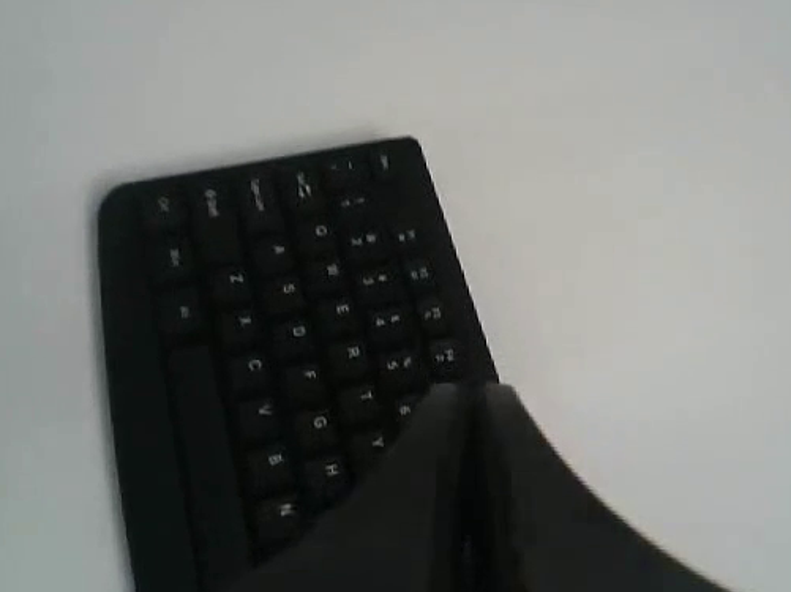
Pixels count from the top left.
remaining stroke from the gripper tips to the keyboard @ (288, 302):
187 mm
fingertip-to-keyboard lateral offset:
left 69 mm
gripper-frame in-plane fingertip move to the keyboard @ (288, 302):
left 69 mm, down 50 mm
